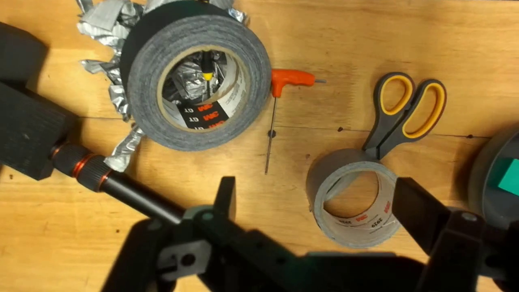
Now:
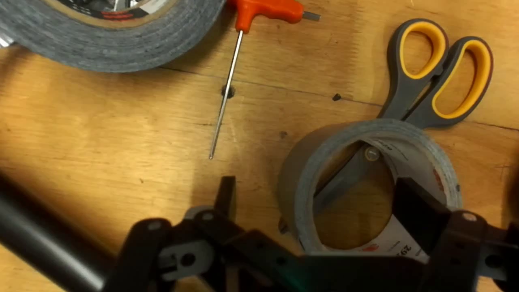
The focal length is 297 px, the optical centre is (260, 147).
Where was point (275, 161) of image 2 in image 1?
[304, 171]
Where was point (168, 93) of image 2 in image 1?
[236, 139]
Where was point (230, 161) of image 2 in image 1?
[277, 174]
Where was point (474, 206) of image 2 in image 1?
[430, 187]
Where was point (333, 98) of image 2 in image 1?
[338, 130]
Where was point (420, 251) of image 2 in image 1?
[386, 222]
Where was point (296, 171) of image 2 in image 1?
[314, 188]
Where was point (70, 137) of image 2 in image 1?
[187, 170]
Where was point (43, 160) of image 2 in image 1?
[175, 183]
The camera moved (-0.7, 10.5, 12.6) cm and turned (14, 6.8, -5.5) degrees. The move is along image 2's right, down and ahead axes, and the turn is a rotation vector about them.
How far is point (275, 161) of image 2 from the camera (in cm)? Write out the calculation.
Same point in image 1: (304, 171)
Lens distortion: small
With the camera's turn undone = (304, 171) rotated by (-14, -6.8, 5.5) degrees = (263, 249)
Parallax in y = 249 - 161 = 88 px
Pixels from centre = 249 - 147 = 102 px
Depth = (focal length * move down - pixels from centre * move ahead) / parallax = (297 * 10.5 - 102 * 12.6) / 88 = (3118.5 - 1285.2) / 88 = 1833.3 / 88 = 20.8 cm
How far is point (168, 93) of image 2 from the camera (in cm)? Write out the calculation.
Same point in image 1: (236, 139)
Lens distortion: small
With the camera's turn undone = (236, 139) rotated by (-14, -6.8, 5.5) degrees = (196, 209)
Parallax in y = 209 - 93 = 116 px
Pixels from centre = 209 - 147 = 62 px
Depth = (focal length * move down - pixels from centre * move ahead) / parallax = (297 * 10.5 - 62 * 12.6) / 116 = (3118.5 - 781.2) / 116 = 2337.3 / 116 = 20.1 cm
